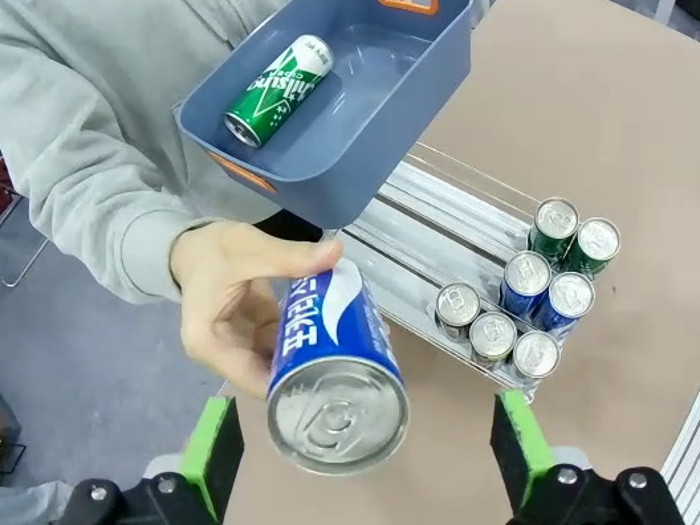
Is the blue-and-white Pocari Sweat can @ <333, 377> less than 400 millimetres away from where the picture was taken? Return a boolean.
Answer: True
Measure how far the surface at <77, 271> and the surface at <131, 427> are from each other. Roughly is fine.
Answer: About 783 millimetres
How much distance separates the camera from the surface at <467, 448>? Roughly is fine.
Answer: About 582 millimetres
From where this photo was taken, how far away is the surface at <77, 271>? Roughly is fine.
Answer: About 1948 millimetres
Give me the range from the camera to the surface at <131, 427>. Roughly is fine.
Answer: About 1638 millimetres
How far off is the surface at <520, 112> from whoever took this picture? Roughly is fine.
Answer: About 715 millimetres
